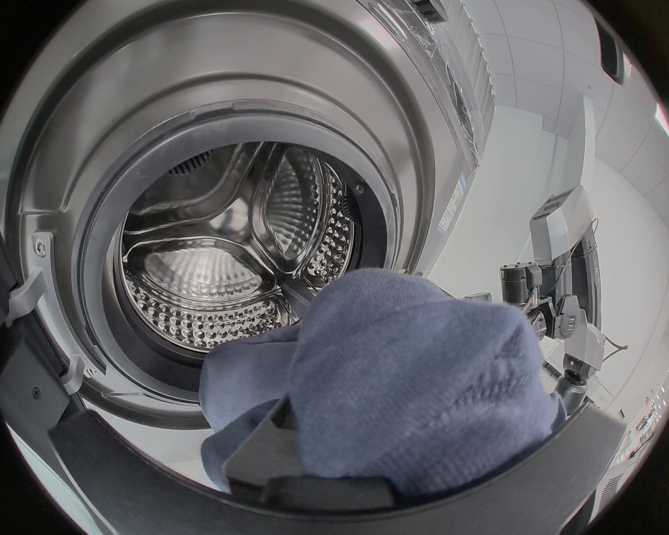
What depth does the camera see the drum at pixel x=231, y=258 at? Answer in meters. No need to be exact.
Answer: 0.40 meters.
How far does the camera sit from the point at x=349, y=155? Answer in meters. No need to be exact.
Answer: 0.12 meters.
Along the viewing direction, how far away is the point at x=403, y=206? Answer in meters. No need to be exact.
Answer: 0.20 meters.
which one closer to camera, the point at x=230, y=269 or the point at x=355, y=157?
Answer: The point at x=355, y=157.
I need the actual distance from the point at x=355, y=157 to the point at x=227, y=117, not the on-screen one. Answer in meters. No need to be exact.
Answer: 0.09 meters.
More than 0.3 meters between the camera and the point at x=211, y=257?
Answer: Yes.
